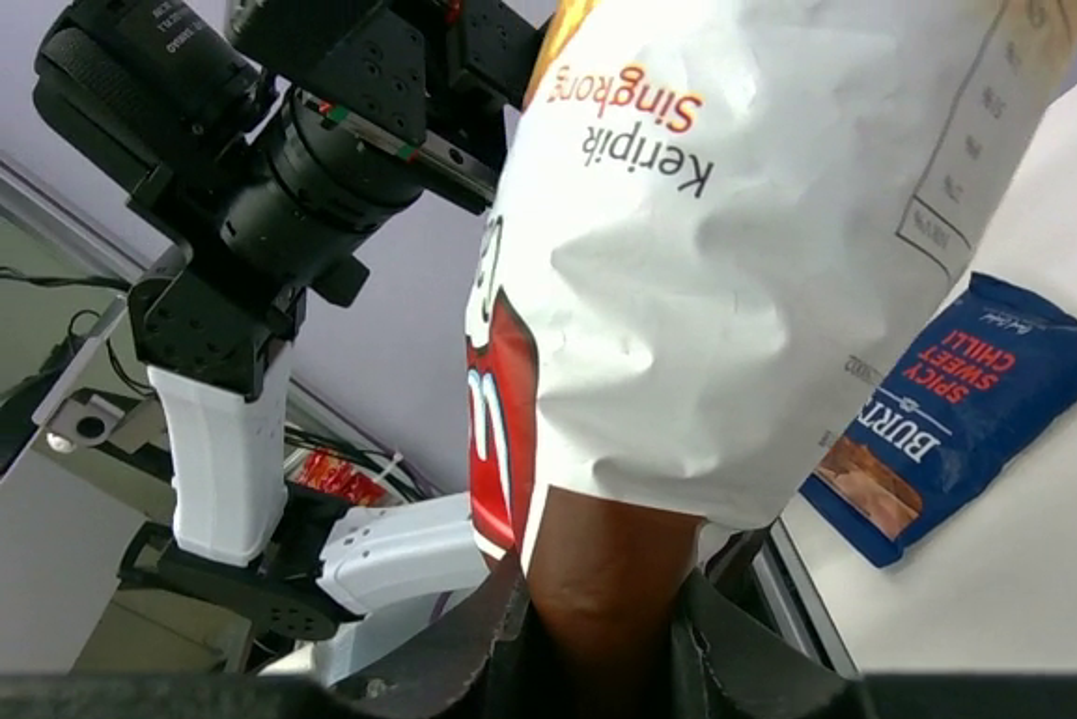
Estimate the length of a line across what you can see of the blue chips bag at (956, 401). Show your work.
Actual size ≈ 19.5 cm
Edges: (828, 519), (1059, 309)
Size in the image = √((1059 - 828)² + (519 - 309)²) = 312 px
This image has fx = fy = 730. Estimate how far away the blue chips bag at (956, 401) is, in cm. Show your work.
Depth = focal length · actual size / size in the image = 730 · 19.5 / 312 = 45.6 cm
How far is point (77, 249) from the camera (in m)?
0.590
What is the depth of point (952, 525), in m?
0.426
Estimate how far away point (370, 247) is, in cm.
63.2
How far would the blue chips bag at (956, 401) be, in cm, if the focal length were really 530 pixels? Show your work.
Depth = focal length · actual size / size in the image = 530 · 19.5 / 312 = 33.1 cm
